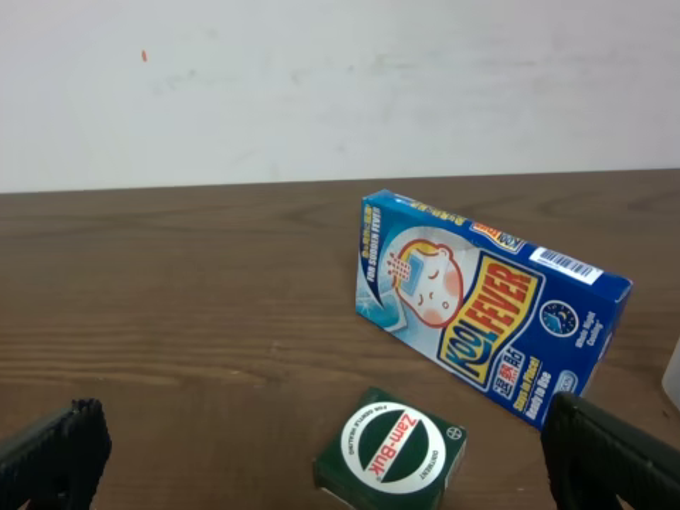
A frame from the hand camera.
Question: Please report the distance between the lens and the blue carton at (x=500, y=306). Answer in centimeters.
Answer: Maybe 27.5 cm.

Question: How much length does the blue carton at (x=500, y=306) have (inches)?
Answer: I'd guess 6.6 in.

